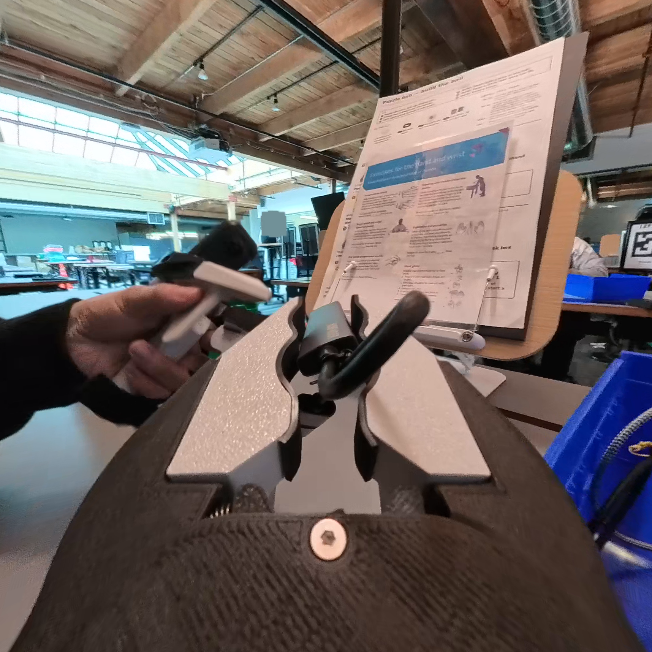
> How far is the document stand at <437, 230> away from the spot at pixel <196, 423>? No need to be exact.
Approx. 16 inches.
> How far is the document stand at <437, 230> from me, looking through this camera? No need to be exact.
Approx. 16 inches.
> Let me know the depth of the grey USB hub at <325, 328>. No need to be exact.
Approx. 5 inches.
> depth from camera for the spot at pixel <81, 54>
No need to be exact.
Approx. 152 inches.
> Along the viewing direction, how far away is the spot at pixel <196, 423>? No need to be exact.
Approx. 3 inches.
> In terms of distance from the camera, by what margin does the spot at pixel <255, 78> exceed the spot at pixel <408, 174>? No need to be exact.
Approx. 148 inches.
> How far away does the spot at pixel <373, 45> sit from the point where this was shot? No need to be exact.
Approx. 149 inches.
